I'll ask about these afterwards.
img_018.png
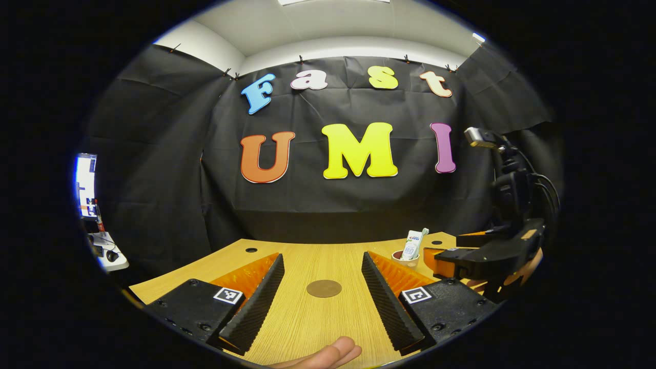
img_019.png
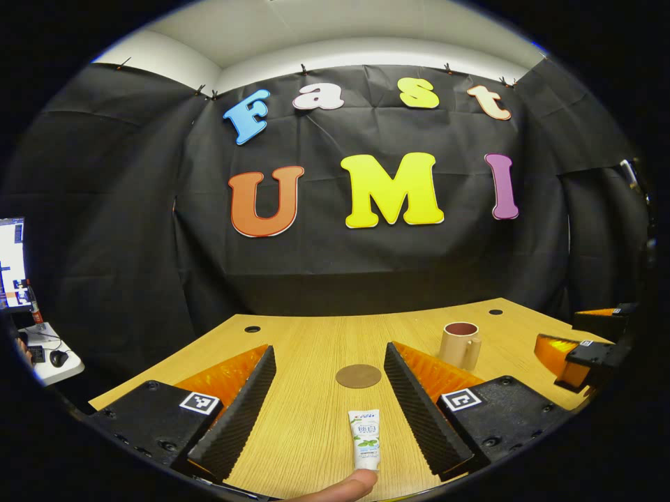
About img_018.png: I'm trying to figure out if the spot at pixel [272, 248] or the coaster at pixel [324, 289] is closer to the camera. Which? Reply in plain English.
Checking the spot at pixel [272, 248] against the coaster at pixel [324, 289], the one with less depth is the coaster at pixel [324, 289].
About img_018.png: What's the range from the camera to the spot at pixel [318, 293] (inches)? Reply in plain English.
The distance between the lens and the spot at pixel [318, 293] is 13.2 inches.
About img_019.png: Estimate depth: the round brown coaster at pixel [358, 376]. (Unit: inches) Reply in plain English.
From where the picture was taken, the round brown coaster at pixel [358, 376] is about 15.0 inches away.
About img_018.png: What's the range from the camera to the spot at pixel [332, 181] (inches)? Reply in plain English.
The photo places the spot at pixel [332, 181] at a depth of 29.8 inches.
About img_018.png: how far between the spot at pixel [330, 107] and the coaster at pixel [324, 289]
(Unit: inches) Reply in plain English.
The spot at pixel [330, 107] and the coaster at pixel [324, 289] are 35.2 inches apart.
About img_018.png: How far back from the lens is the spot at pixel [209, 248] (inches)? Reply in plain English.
The z-distance from the camera to the spot at pixel [209, 248] is 26.3 inches.
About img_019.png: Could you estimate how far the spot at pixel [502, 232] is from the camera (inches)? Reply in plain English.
Relative to the camera, the spot at pixel [502, 232] sits at a depth of 27.7 inches.
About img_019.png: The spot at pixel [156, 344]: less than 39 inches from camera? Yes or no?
yes
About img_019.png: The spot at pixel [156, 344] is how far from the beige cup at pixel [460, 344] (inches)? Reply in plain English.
A straight line from the beige cup at pixel [460, 344] to the spot at pixel [156, 344] would be 37.0 inches long.
